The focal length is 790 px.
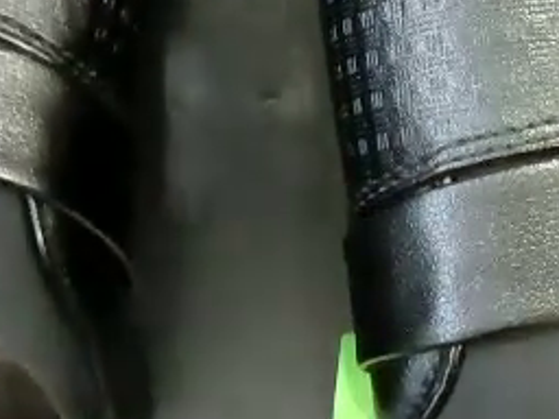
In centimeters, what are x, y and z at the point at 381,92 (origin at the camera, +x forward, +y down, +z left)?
(11.0, -1.6, -1.4)

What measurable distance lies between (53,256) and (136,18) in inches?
1.95

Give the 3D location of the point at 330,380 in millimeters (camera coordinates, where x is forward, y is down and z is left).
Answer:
(220, 48, -14)

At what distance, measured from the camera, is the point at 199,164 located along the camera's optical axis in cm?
20.1

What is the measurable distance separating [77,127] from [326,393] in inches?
4.93

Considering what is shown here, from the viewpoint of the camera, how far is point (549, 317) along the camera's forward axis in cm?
9.2

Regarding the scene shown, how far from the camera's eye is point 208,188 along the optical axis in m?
0.203

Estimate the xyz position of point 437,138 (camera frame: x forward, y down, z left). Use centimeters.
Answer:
(10.2, -0.9, -2.1)

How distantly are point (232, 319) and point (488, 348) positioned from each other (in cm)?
12.5

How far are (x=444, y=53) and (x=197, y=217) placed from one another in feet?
0.374

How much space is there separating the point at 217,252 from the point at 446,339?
11.7cm

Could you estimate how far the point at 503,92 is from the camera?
0.098m

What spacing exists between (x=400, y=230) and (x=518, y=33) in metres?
0.030

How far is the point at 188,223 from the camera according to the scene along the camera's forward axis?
0.678ft

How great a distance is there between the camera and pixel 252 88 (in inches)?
7.62

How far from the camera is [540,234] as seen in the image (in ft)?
0.305

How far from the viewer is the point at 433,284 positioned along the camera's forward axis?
3.94 inches

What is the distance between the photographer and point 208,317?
0.215 metres
